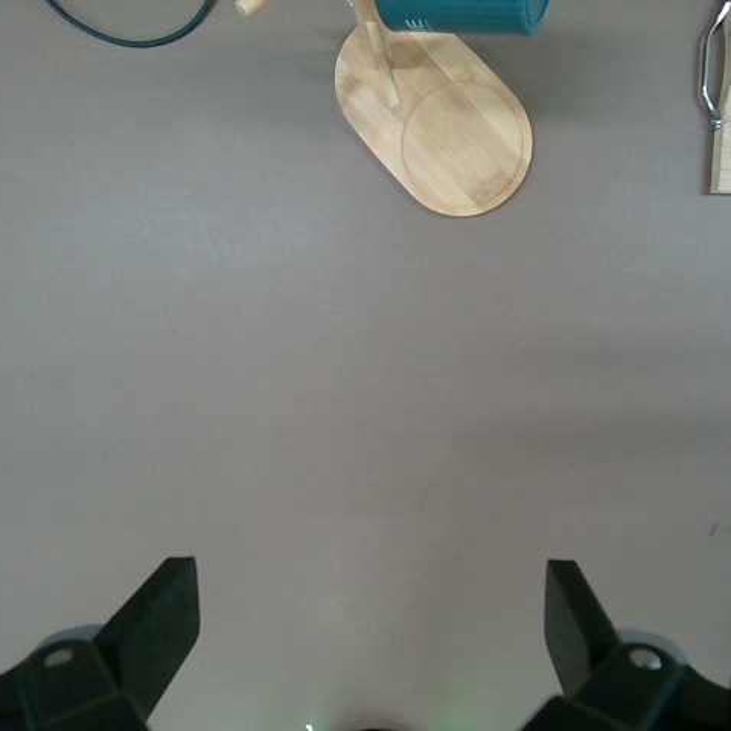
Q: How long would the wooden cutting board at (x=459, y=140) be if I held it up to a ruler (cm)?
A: Probably 21.8 centimetres.
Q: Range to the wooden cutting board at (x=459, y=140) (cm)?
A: Close to 58.0 centimetres.
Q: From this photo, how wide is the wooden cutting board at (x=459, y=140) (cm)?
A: It's about 13.5 centimetres across.
